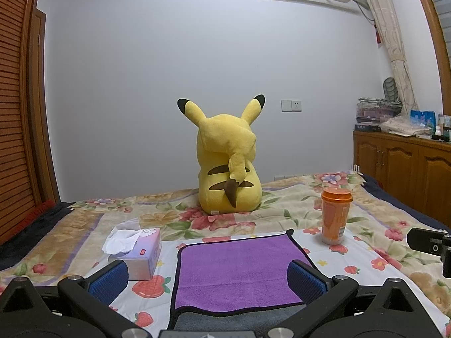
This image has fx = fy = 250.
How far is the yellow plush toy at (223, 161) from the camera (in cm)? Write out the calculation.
Physical span ≈ 35.6 cm
Edges: (221, 114), (227, 213)
Span in pixels = √((227 − 221)² + (213 − 114)²) = 99 px
Depth = focal length × physical span / span in pixels = 250 × 35.6 / 99 = 89.9 cm
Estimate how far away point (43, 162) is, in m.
1.618
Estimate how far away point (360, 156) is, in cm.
179.2
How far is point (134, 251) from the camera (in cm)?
49.9
